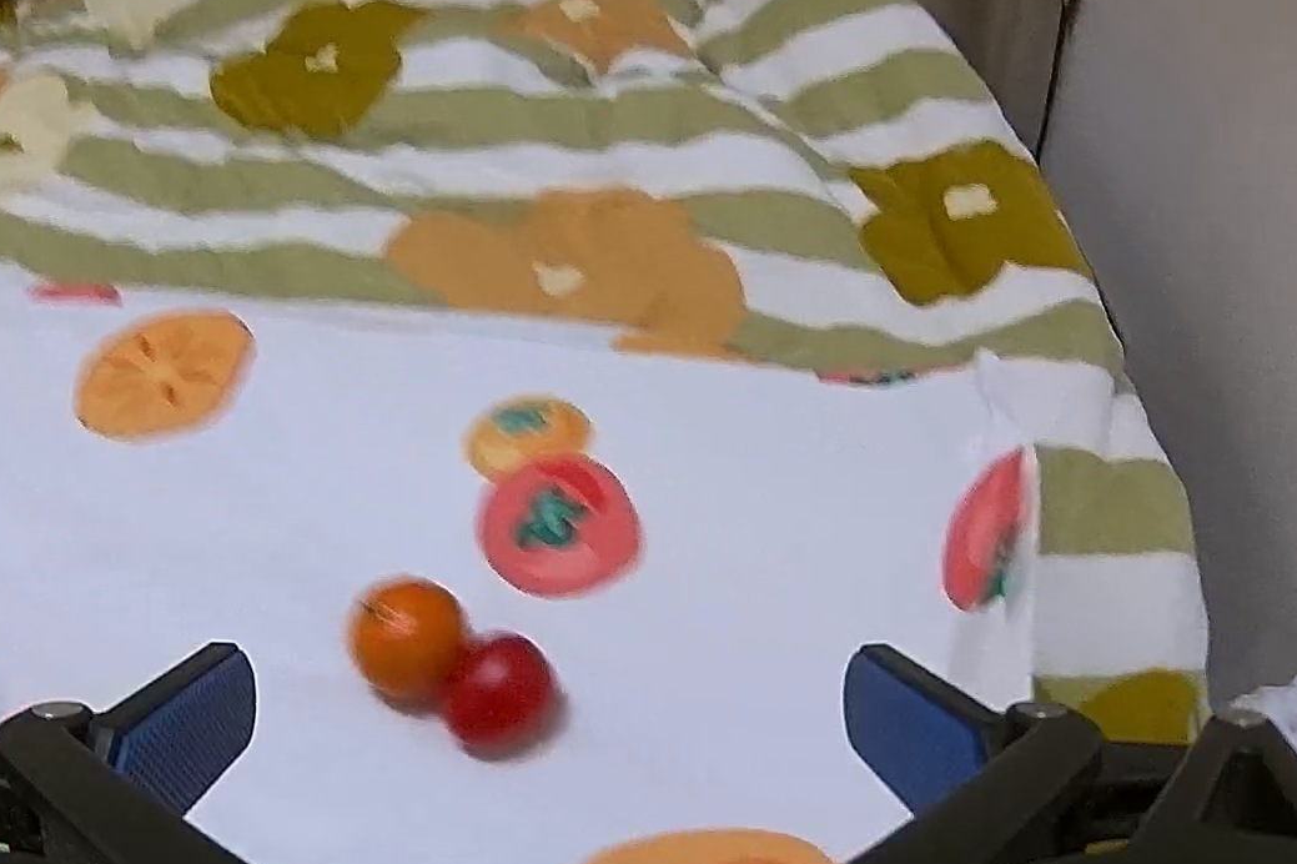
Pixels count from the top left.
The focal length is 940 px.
<question>If the small orange fruit at (x=407, y=639) were pushed a little toward the left edge of the frame, would it get farther from the centre?</question>
<answer>yes</answer>
<question>Ignoring the half of the frame that the small orange fruit at (x=407, y=639) is in, which half remains to look at, left or right?</question>
<answer>right</answer>
